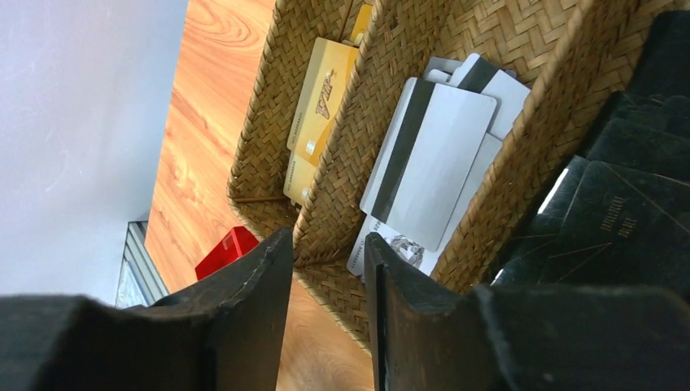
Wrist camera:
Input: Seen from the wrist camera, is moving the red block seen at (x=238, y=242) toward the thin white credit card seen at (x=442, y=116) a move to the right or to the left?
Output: right
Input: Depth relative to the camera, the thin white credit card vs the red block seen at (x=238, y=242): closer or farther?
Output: closer
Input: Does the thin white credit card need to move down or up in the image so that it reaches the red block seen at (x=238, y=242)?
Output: down
